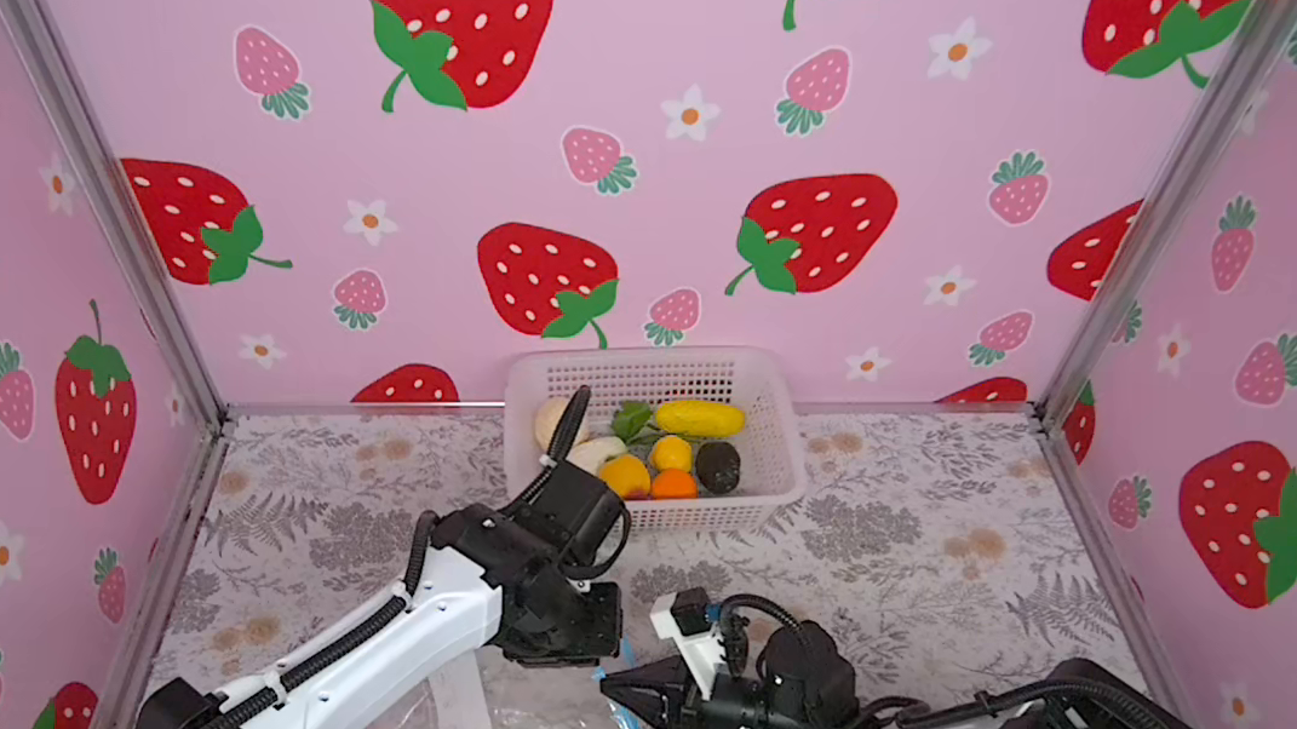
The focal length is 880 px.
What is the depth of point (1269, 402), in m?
0.878
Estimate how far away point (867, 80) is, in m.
0.930
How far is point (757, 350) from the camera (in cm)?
118.5
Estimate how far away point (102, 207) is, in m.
0.988
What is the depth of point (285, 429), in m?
1.220
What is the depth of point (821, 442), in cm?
121.4
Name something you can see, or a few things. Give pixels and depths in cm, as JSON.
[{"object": "white plastic basket", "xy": [758, 379], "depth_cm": 115.0}, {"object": "yellow toy lemon", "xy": [671, 454], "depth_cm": 113.0}, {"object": "yellow toy banana", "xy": [689, 418], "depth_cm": 116.8}, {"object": "white toy radish", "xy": [591, 454], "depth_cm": 112.6}, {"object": "orange toy tangerine", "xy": [671, 482], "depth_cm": 111.0}, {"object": "beige toy potato", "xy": [546, 417], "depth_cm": 115.8}]
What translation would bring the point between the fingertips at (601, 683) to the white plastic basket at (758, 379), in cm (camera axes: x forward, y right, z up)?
31.5, 21.0, 32.8
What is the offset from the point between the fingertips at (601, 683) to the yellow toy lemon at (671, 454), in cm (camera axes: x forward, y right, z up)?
29.5, 9.5, 22.9
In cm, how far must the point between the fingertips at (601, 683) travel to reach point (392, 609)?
34.4
